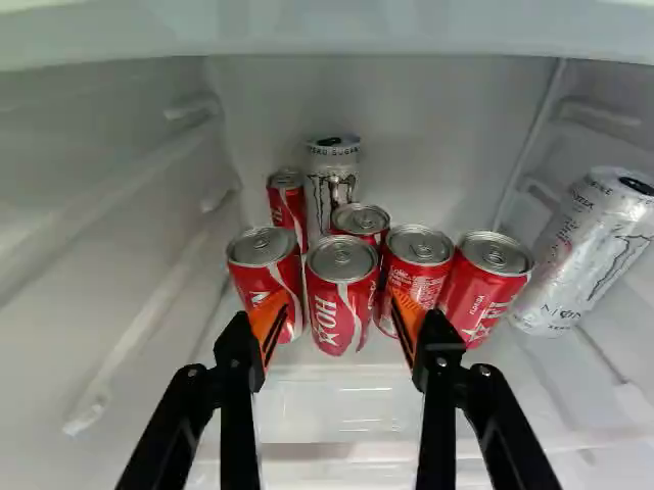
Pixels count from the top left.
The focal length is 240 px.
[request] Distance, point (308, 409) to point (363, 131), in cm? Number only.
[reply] 40.4
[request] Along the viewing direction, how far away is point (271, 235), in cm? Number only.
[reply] 20.6
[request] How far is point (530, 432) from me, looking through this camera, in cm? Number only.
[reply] 8.8
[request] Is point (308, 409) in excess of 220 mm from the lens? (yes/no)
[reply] yes
